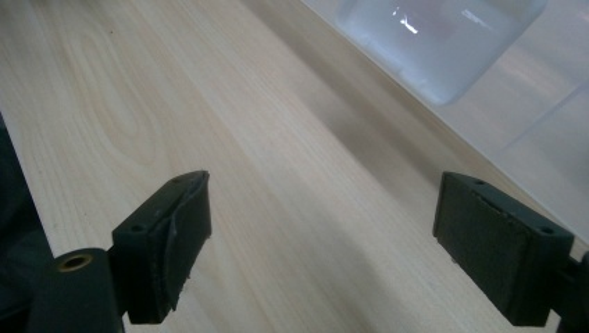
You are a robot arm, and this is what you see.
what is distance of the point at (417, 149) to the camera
~6.7 inches

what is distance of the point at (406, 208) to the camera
~6.1 inches

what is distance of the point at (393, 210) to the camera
~6.1 inches

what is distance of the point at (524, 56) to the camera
~7.7 inches

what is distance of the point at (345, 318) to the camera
~5.3 inches

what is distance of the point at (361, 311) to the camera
~5.4 inches

